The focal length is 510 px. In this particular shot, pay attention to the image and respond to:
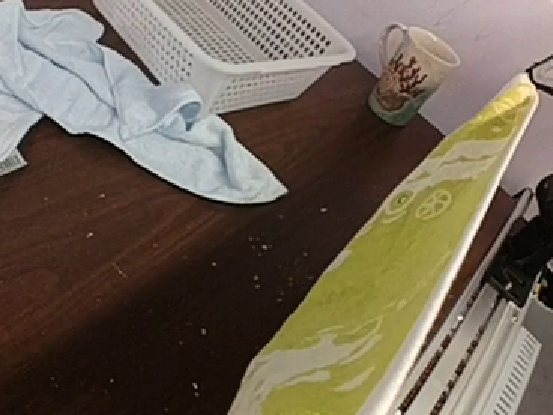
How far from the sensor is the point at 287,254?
0.507m

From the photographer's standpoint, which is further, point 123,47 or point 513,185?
point 513,185

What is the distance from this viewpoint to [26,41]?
519 mm

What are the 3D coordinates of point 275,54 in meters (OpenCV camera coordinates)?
(-0.003, -0.221, 0.714)

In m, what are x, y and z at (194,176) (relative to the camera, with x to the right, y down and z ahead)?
(-0.084, -0.032, 0.517)

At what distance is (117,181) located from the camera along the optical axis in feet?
1.575

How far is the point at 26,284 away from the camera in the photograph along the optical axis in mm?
372

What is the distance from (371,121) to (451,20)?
0.263 m

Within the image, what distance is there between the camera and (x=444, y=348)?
20.02 inches

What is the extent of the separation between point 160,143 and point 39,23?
0.243 m

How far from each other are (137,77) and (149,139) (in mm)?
100

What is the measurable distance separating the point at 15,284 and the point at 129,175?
167 mm

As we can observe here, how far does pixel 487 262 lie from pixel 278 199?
304mm

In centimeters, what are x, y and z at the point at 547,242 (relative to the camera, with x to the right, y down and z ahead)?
(35.3, 4.6, 59.4)

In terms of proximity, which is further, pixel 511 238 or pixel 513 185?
pixel 513 185

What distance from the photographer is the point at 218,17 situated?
0.763 meters

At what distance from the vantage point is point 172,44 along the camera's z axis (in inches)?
20.53

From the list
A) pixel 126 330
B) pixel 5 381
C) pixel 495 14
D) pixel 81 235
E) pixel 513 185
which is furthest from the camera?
pixel 513 185

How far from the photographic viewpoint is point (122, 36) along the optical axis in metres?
0.622

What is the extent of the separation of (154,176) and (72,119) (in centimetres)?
10.8

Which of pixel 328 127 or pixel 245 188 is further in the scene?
pixel 328 127

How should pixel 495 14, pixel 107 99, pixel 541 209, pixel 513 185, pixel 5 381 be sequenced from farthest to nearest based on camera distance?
pixel 513 185
pixel 495 14
pixel 541 209
pixel 107 99
pixel 5 381

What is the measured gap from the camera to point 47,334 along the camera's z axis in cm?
35.4
